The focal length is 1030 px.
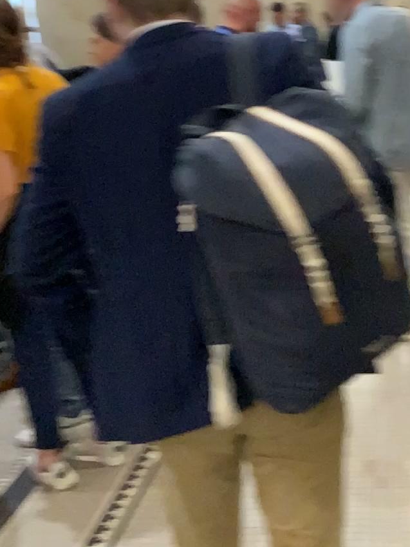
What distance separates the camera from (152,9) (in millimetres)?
1838

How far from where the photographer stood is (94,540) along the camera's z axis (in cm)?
325

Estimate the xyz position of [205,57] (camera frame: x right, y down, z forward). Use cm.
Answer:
(0, -37, 177)

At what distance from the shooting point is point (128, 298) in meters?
1.78

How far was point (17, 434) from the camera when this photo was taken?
4294mm

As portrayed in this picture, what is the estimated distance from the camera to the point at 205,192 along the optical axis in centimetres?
152

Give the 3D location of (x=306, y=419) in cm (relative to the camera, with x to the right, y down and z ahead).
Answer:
(18, 26, 182)

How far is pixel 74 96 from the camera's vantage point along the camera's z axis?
179 cm

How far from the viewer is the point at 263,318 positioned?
5.26ft

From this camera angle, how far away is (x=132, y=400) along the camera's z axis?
1776 millimetres

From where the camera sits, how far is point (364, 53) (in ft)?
14.8
